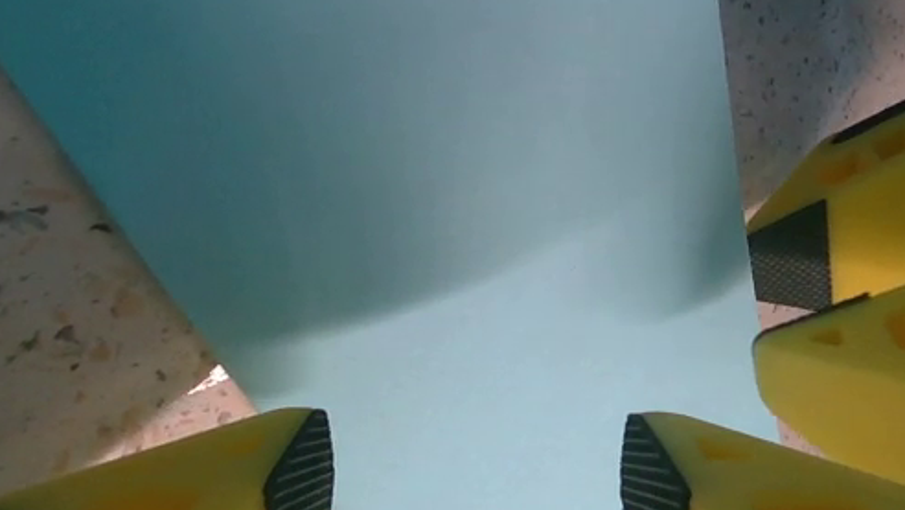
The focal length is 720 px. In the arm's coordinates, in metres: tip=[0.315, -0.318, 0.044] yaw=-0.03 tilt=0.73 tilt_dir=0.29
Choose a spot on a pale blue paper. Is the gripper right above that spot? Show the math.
Pale blue paper: at (363, 28)
Spot straight below the gripper: (354, 353)
Gap right in the picture ≈ 0.003 m
Gap up in the picture ≈ 0.051 m
Picture right, in the arm's axes = (cos(yaw), sin(yaw)) = (cos(-0.03), sin(-0.03)) = (1.000, -0.030)
Picture up, in the arm's axes = (-sin(yaw), cos(yaw)) = (0.030, 1.000)
Move = gap right × picture right + gap up × picture up = 0.003 × (1.000, -0.030) + 0.051 × (0.030, 1.000) = (0.005, 0.051) m
Goal = tip + move = (0.315, -0.318) + (0.005, 0.051) = (0.320, -0.267) m
Distance to move = √(0.005² + 0.051²) = 0.051 m
Lined up (within 0.02 m)? 0.051 ≥ 0.02, so no
